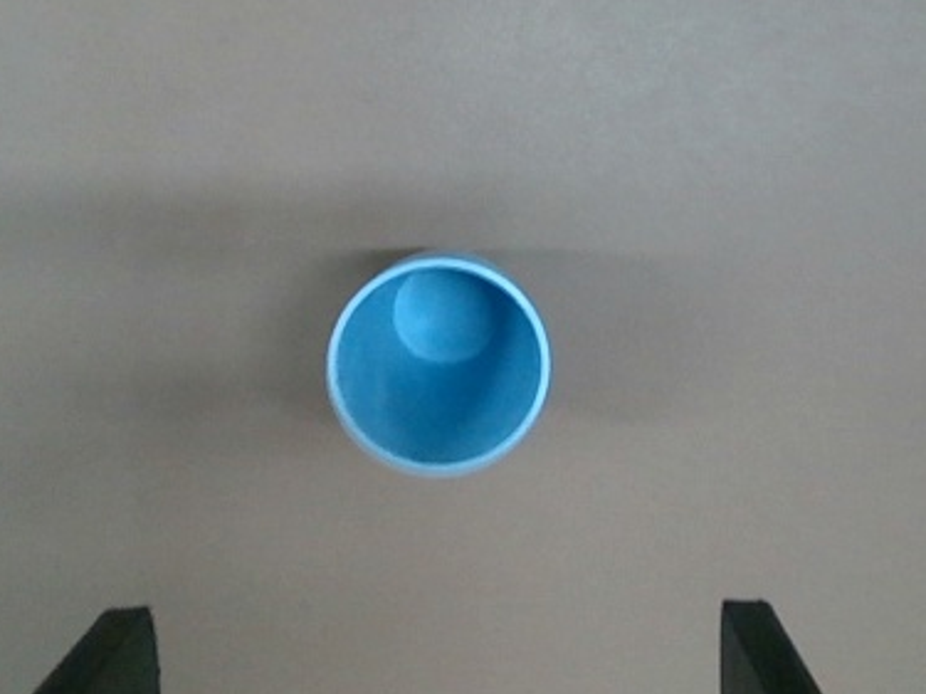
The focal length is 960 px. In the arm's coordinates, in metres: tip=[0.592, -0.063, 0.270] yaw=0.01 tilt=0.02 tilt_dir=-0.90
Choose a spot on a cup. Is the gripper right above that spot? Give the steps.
Cup: at (440, 371)
Spot straight below the gripper: (464, 329)
Error right in the image ≈ -0.010 m
Error up in the image ≈ -0.017 m
Image right, in the arm's axes = (cos(yaw), sin(yaw)) = (cos(0.01), sin(0.01)) = (1.000, 0.010)
Image up, in the arm's axes = (-sin(yaw), cos(yaw)) = (-0.010, 1.000)
Move = error right × image right + error up × image up = -0.010 × (1.000, 0.010) + (-0.017) × (-0.010, 1.000) = (-0.010, -0.017) m
Target = tip + move = (0.592, -0.063) + (-0.010, -0.017) = (0.582, -0.080) m
Length of the move = √((-0.010)² + (-0.017)²) = 0.01972 m
Lined up (within 0.02 m)? 0.01972 < 0.02, so yes
